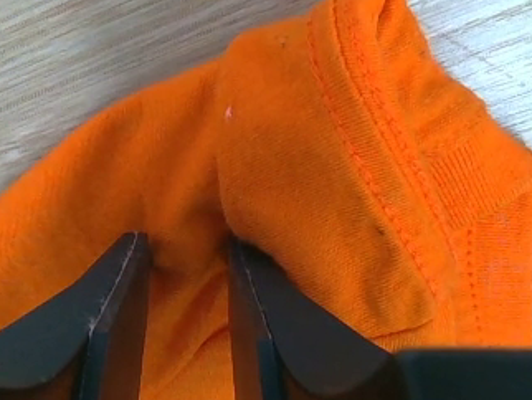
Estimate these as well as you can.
Say how far the tool tip is from the orange cloth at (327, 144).
2.1 inches
